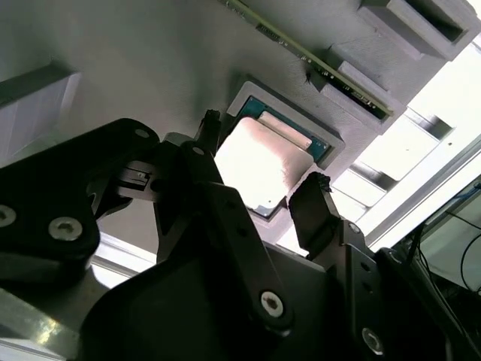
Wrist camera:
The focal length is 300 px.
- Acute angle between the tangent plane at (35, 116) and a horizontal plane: 89 degrees
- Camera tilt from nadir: 33 degrees
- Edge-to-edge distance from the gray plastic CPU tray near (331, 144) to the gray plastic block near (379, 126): 1.1 centimeters
